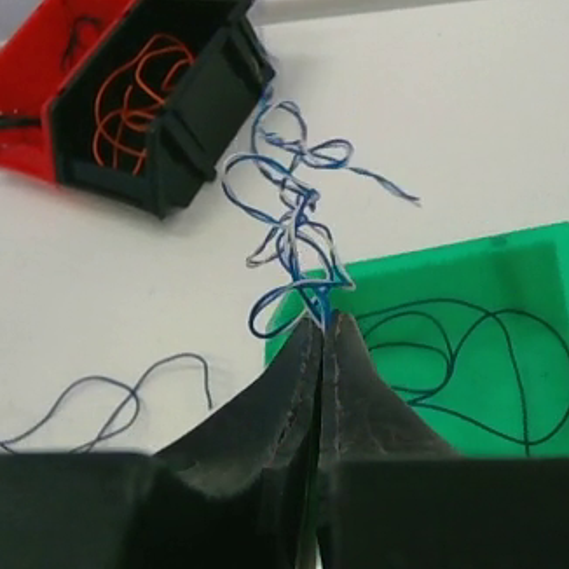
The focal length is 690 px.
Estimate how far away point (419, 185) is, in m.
0.469
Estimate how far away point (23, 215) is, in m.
0.599
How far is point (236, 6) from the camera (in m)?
0.523
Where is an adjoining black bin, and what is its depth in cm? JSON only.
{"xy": [219, 89], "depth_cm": 52.5}
